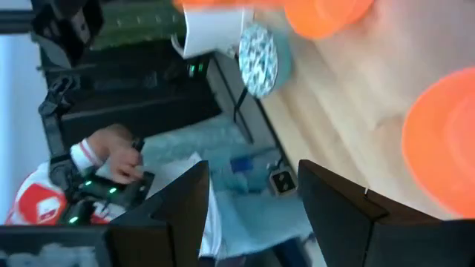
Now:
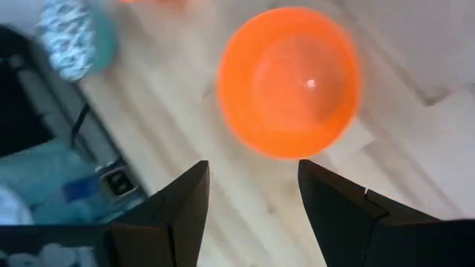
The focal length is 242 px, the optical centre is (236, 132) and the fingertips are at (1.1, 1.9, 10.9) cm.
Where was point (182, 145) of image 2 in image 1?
[342, 156]
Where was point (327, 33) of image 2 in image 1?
out of view
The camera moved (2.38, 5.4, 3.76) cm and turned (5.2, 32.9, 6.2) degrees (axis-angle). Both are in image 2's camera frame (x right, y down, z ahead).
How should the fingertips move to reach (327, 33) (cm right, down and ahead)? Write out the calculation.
Same point in image 1: out of view, so can't triangulate
Estimated depth ≈ 19.1 cm
Right of the camera = (x - centre x) · depth / focal length = (327 - 236) · 19.1 / 242 = 7.2 cm
Down from the camera = (y - centre y) · depth / focal length = (33 - 132) · 19.1 / 242 = -7.8 cm
Offset = (right, down, depth) - fingertips = (7.2, -7.8, 19.1) - (1.1, 1.9, 10.9) = (6.1, -9.7, 8.2) cm
Between the fingers? no
